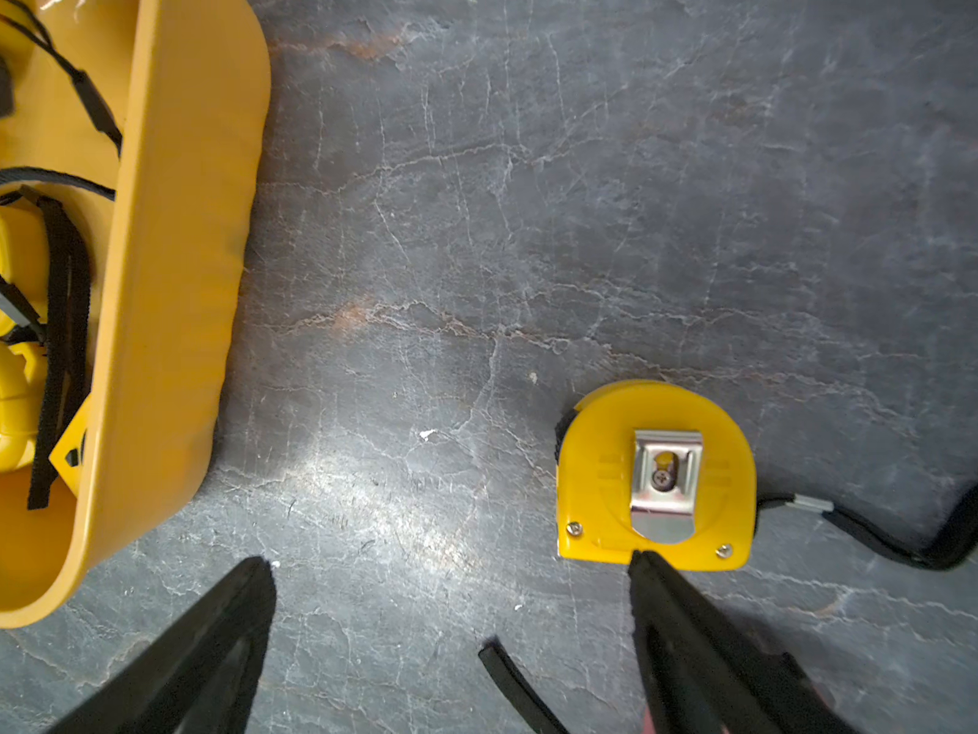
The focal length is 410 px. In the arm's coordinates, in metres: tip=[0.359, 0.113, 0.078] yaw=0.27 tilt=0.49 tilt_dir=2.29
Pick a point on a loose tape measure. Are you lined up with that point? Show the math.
Loose tape measure: pixel (593, 489)
Where the gripper would land: (488, 487)
Error right in the picture ≈ 0.036 m
Error up in the picture ≈ 0.010 m
Picture right, in the arm's axes = (cos(yaw), sin(yaw)) = (cos(0.27), sin(0.27)) = (0.964, 0.267)
Picture up, in the arm's axes = (-sin(yaw), cos(yaw)) = (-0.267, 0.964)
Move = error right × picture right + error up × picture up = 0.036 × (0.964, 0.267) + 0.010 × (-0.267, 0.964) = (0.032, 0.019) m
New position = tip + move = (0.359, 0.113) + (0.032, 0.019) = (0.391, 0.132) m
Length of the move = √(0.032² + 0.019²) = 0.037 m
Lined up (within 0.02 m)? 0.037 ≥ 0.02, so no
